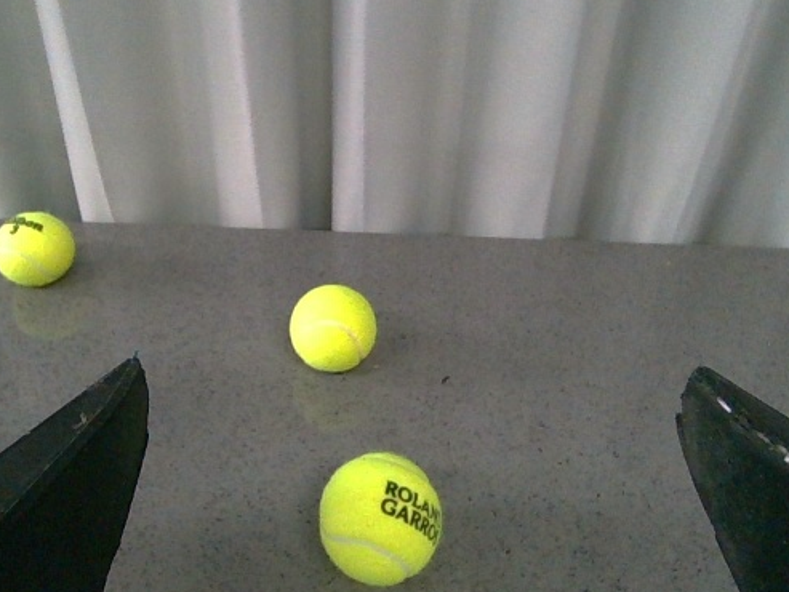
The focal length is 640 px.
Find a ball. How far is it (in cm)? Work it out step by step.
Position in the image: (380, 514)
Edge pixels: (320, 519), (442, 519)
Size in the image = 442 - 320 = 122 px
Actual size ≈ 6.5 cm
Distance = focal length * actual size / size in the image = 640 * 6.5 / 122 = 34.1 cm
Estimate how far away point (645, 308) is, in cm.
58.7
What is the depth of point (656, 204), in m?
0.677
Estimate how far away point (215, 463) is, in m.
0.423
